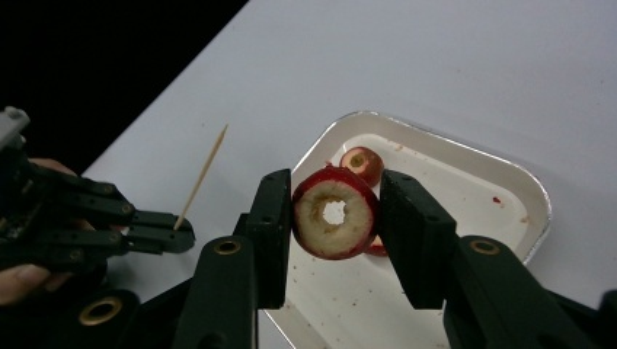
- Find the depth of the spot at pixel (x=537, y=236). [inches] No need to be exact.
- About 6in.
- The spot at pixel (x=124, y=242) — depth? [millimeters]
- About 205mm.
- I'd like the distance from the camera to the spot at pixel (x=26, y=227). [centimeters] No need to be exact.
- About 19cm.
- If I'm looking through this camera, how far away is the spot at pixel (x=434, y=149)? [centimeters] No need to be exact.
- About 20cm.
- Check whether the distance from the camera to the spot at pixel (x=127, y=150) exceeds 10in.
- Yes.
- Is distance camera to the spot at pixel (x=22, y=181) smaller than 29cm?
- Yes.
